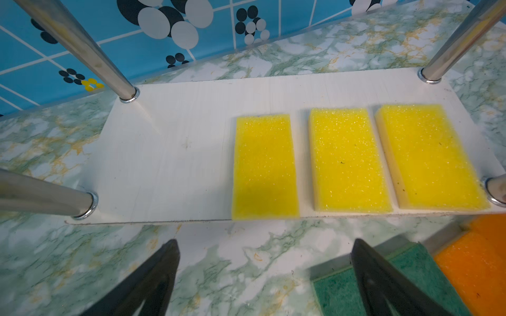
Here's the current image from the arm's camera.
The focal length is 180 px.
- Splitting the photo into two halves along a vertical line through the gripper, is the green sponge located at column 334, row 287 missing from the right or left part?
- Left
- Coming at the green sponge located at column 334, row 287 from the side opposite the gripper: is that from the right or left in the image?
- Right
